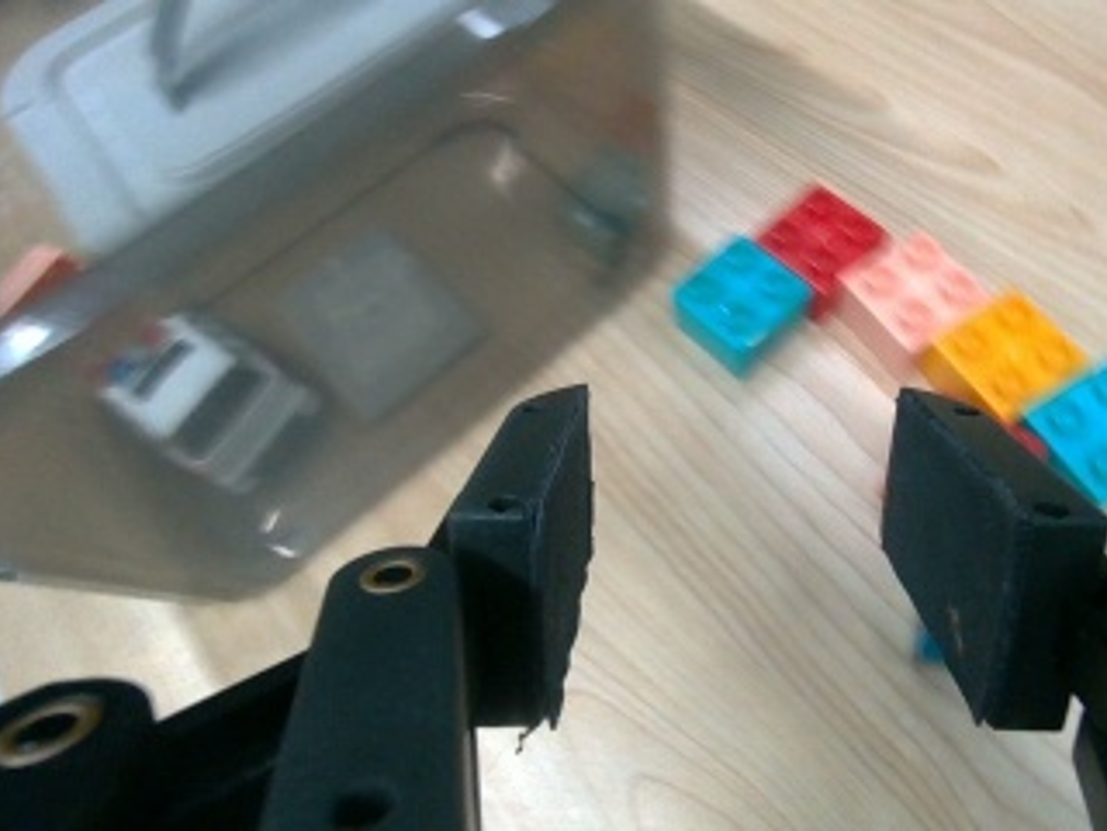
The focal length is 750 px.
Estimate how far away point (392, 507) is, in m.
0.236
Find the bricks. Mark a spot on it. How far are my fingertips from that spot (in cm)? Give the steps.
Where the fingertips would meet: pixel (725, 458), depth ≈ 11.2 cm
Bricks: pixel (977, 347), depth ≈ 21.2 cm
Forward = object depth − fingertip depth = 21.2 − 11.2 = 10.0 cm
Right of the fingertips ≈ 7.9 cm
Down from the fingertips ≈ -2.5 cm
Total distance = √(forward² + right² + down²) = √(10.0² + 7.9² + (-2.5)²) = 13.0 cm
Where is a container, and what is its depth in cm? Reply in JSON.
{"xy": [285, 261], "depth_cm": 14.0}
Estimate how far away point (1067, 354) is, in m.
0.209
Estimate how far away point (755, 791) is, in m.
0.190
